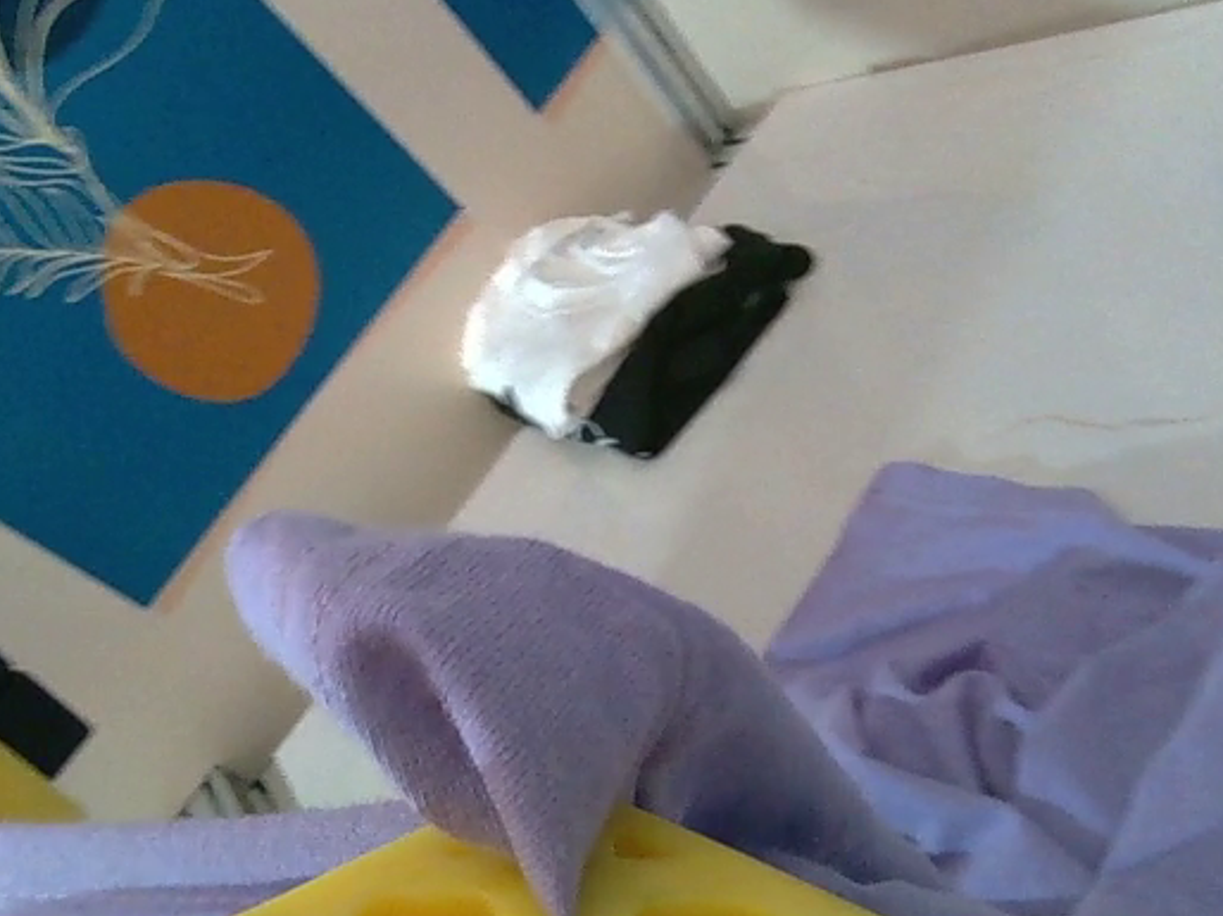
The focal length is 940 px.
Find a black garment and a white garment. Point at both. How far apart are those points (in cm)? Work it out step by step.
Black garment: pixel (695, 341), depth ≈ 61.0 cm
White garment: pixel (579, 281), depth ≈ 70.7 cm
Gap across the image ≈ 9.6 cm
Depth gap = 70.7 - 61.0 = 9.7 cm
Total distance = √(gap across the image² + depth gap²) = √(9.6² + 9.7²) = 13.6 cm
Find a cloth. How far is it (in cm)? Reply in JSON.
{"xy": [522, 712], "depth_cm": 6.8}
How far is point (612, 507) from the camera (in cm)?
61.5
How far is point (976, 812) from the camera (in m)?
0.29
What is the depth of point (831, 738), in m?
0.34
